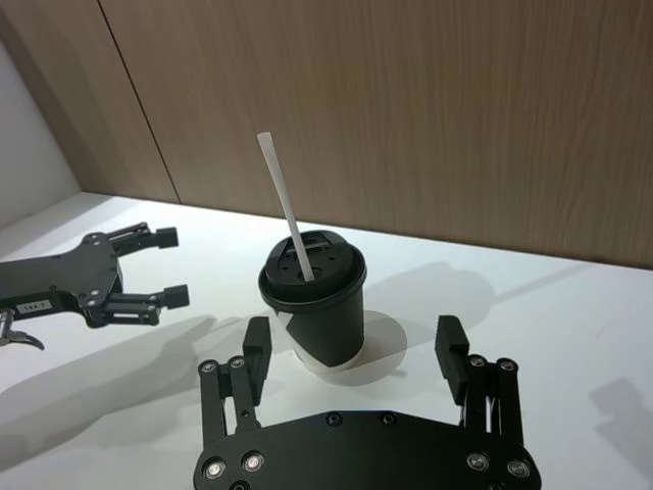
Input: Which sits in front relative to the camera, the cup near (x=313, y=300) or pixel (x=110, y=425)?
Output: the cup near (x=313, y=300)
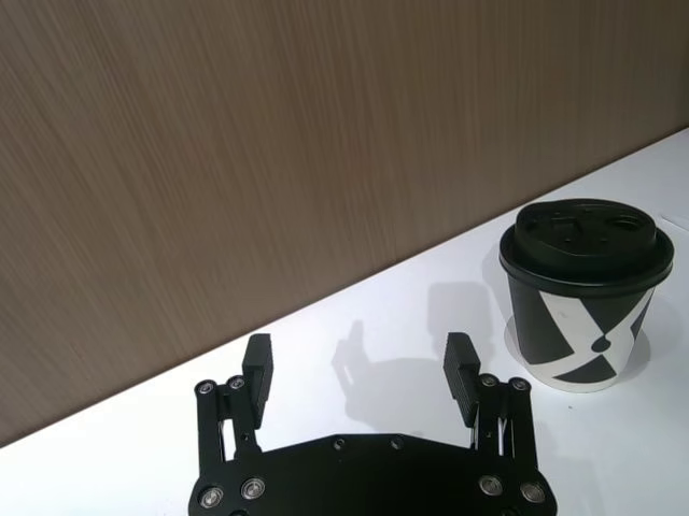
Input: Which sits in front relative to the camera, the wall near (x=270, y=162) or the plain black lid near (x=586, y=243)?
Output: the plain black lid
